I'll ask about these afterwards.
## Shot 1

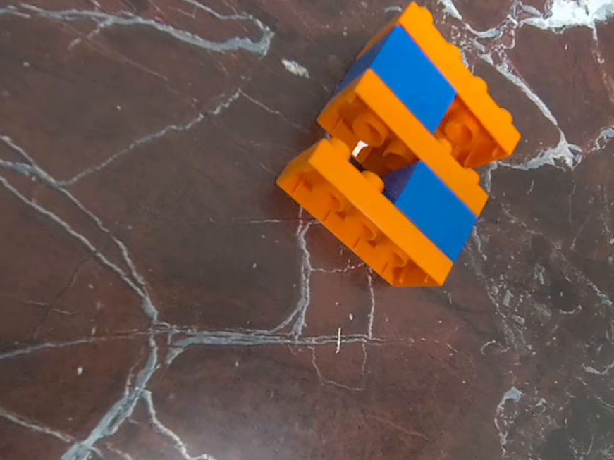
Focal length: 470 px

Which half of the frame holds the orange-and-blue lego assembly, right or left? right
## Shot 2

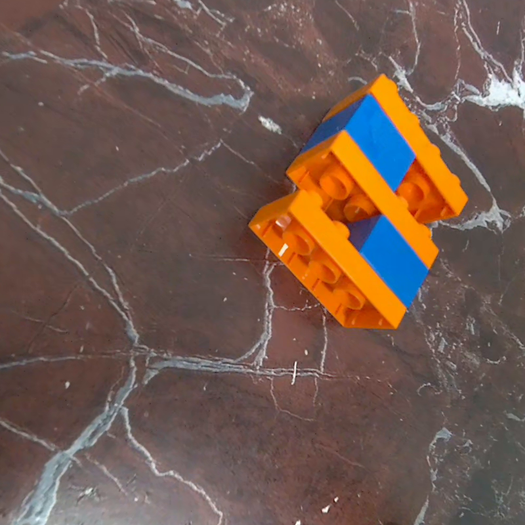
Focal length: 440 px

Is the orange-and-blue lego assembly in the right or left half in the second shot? right
